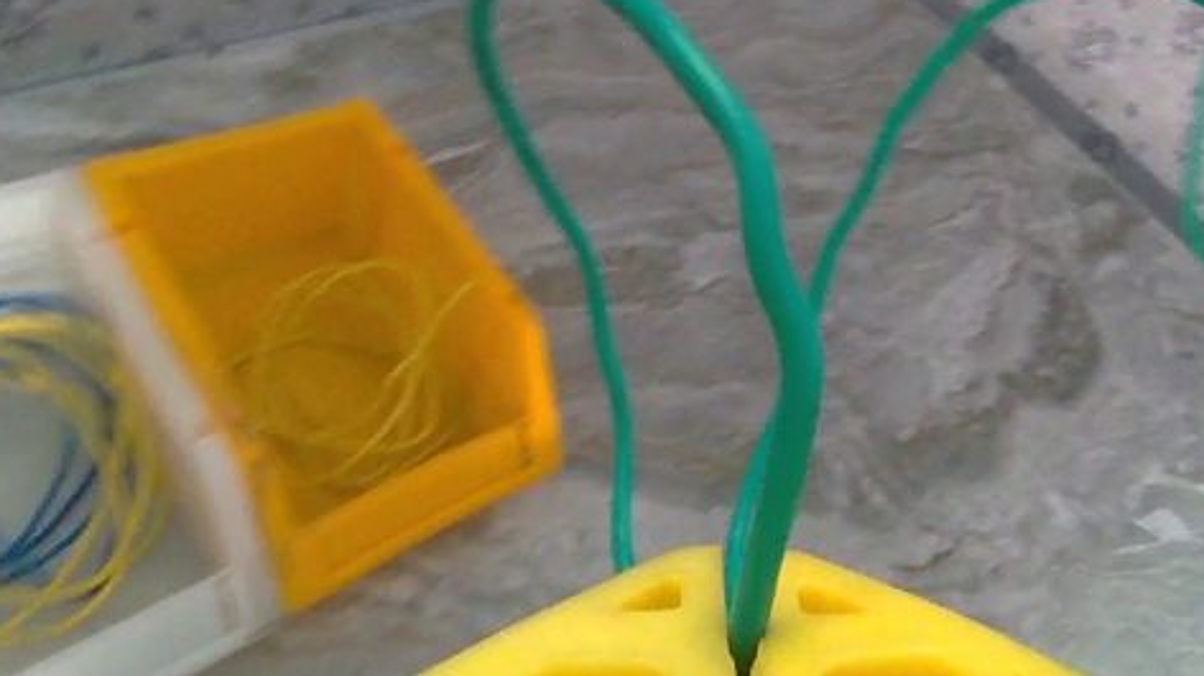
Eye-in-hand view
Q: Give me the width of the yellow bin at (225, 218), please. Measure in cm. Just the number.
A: 11.8
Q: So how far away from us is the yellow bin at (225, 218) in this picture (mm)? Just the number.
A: 424
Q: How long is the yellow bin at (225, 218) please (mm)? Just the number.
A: 182
